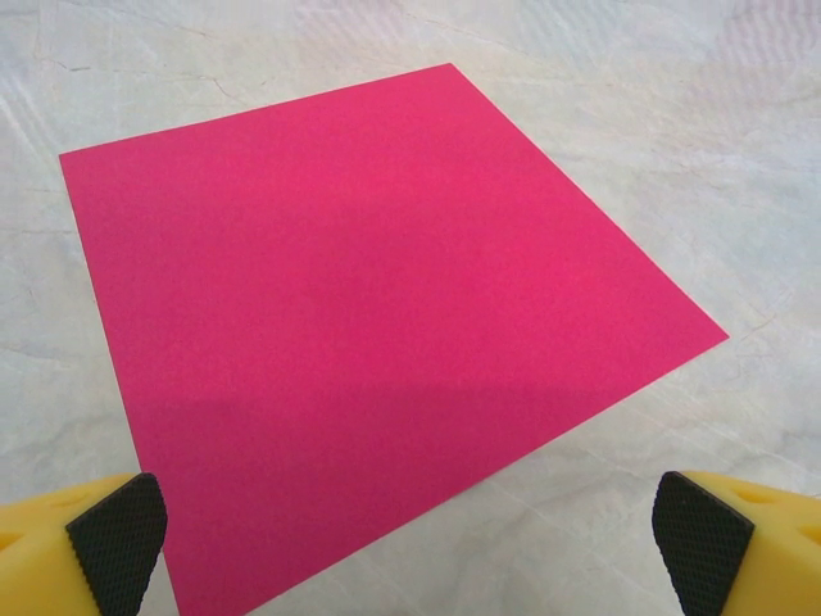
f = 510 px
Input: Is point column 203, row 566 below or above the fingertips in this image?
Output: Below
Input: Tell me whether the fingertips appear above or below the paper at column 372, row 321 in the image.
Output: Below
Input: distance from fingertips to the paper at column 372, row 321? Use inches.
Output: About 3.3 inches
